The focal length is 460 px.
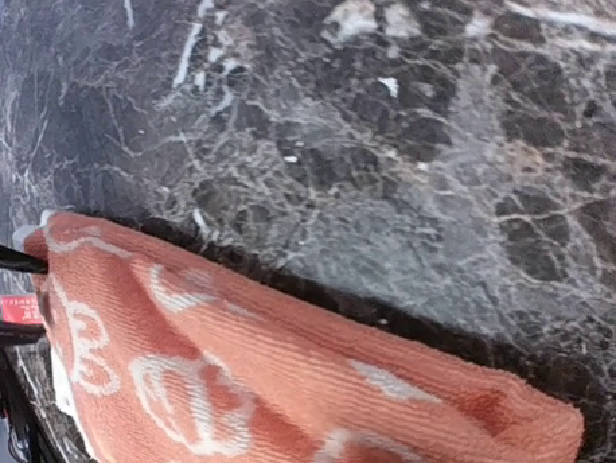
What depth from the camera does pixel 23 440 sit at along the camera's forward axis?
13.80 inches

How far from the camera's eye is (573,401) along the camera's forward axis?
3.11 inches

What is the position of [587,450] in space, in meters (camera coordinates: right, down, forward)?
(0.058, 0.045, 0.076)

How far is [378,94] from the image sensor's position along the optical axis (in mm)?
107

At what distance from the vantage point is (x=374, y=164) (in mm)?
109

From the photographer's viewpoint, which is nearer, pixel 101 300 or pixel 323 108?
pixel 323 108

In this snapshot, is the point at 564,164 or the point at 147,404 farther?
the point at 147,404

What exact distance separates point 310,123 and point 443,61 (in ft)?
0.132

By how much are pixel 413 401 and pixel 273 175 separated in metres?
0.073

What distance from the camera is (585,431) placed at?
0.077 meters

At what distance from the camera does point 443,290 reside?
99 millimetres

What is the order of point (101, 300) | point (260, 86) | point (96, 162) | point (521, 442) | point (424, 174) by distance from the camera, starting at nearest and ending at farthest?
point (521, 442)
point (424, 174)
point (260, 86)
point (101, 300)
point (96, 162)

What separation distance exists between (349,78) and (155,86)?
95 mm

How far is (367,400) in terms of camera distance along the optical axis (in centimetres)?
9.4

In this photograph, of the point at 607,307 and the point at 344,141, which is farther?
the point at 344,141

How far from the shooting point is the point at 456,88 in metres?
0.094

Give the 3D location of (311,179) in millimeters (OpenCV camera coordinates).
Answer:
(1, -14, 122)

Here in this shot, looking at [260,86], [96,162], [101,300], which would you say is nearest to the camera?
[260,86]

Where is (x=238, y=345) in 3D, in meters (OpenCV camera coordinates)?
(-0.018, 0.030, 0.118)

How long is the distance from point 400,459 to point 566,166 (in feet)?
0.226

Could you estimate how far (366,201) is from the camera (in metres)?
0.111

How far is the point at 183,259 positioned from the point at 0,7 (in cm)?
50.4

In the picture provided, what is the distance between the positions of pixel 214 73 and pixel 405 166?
0.079m
